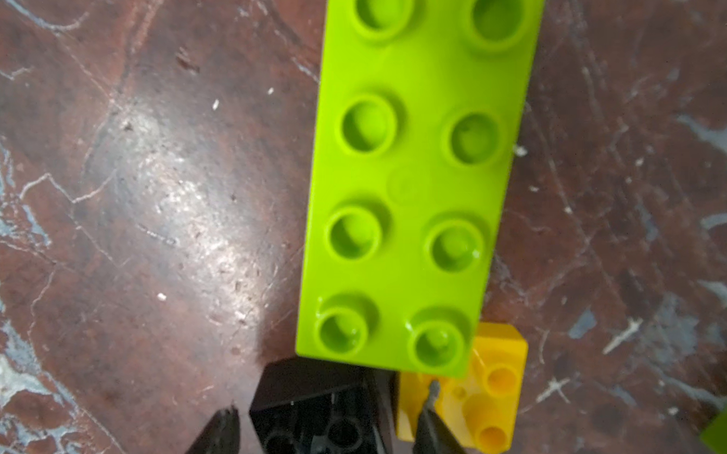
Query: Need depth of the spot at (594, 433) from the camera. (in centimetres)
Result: Close to 11.9 cm.
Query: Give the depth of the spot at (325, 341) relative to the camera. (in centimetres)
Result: It's about 6.5 cm away.
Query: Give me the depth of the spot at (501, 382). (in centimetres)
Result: The camera is 10.2 cm from the spot at (501, 382).
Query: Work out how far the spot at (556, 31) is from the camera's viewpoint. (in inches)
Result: 3.6 in from the camera.
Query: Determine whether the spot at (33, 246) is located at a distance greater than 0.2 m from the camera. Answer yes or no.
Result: no
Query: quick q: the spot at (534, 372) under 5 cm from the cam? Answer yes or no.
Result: no
